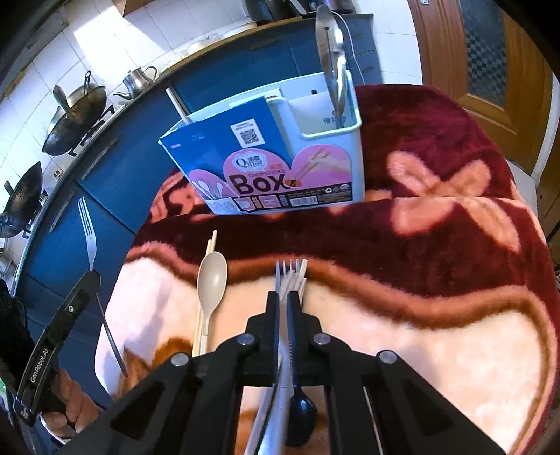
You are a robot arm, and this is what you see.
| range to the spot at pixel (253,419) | 12 cm |
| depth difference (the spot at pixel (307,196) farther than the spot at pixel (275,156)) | 4 cm |
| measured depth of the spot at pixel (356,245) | 17 cm |
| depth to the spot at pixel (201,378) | 6 cm |
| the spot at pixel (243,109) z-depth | 13 cm |
